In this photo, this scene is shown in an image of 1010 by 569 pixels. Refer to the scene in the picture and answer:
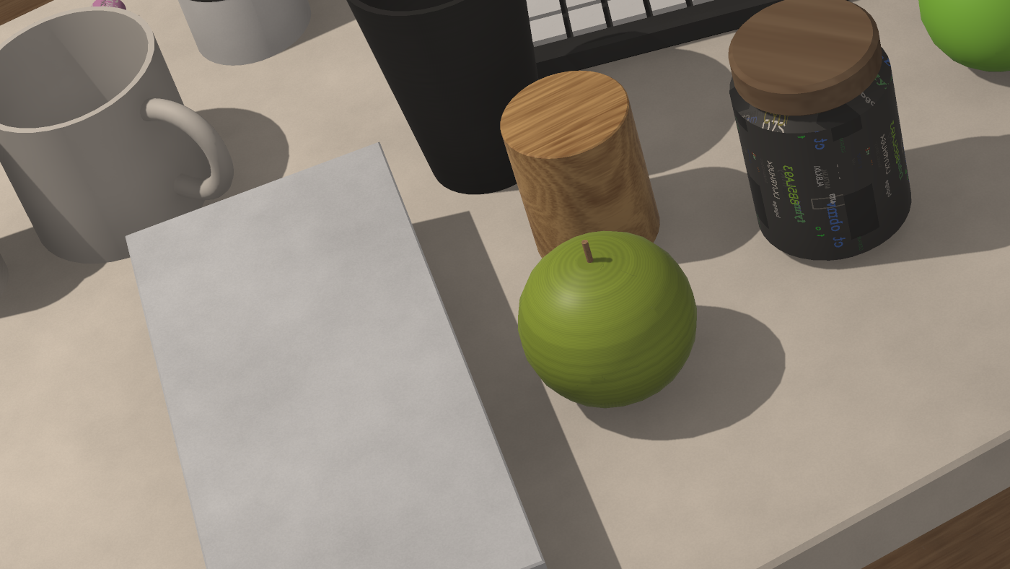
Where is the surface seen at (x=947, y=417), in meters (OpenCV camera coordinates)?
(0.168, 0.050, 0.899)

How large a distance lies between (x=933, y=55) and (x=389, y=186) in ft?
0.828

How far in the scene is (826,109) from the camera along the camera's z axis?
91.3cm

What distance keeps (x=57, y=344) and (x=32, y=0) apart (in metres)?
1.512

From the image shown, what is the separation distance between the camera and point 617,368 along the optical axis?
903mm

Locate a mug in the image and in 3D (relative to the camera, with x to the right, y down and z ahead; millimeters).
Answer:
(107,147), at (-175, -60, 1040)

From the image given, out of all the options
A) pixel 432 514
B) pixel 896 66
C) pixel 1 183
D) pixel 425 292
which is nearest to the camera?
pixel 432 514

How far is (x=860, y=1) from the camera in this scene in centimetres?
108.8

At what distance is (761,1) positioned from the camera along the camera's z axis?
108.4cm

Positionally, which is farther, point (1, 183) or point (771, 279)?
point (1, 183)

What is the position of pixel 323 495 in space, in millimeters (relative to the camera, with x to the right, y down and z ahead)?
(-67, 78, 877)

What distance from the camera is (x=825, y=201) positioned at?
94.2cm

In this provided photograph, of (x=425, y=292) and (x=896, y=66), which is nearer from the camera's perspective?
(x=425, y=292)

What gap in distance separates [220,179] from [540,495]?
23.0 centimetres

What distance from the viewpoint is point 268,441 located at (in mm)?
904

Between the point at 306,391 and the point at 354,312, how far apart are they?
0.043m

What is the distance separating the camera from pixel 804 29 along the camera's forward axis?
3.054 feet

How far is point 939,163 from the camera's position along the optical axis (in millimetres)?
999

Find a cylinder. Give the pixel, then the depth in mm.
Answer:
(578, 159), 955 mm
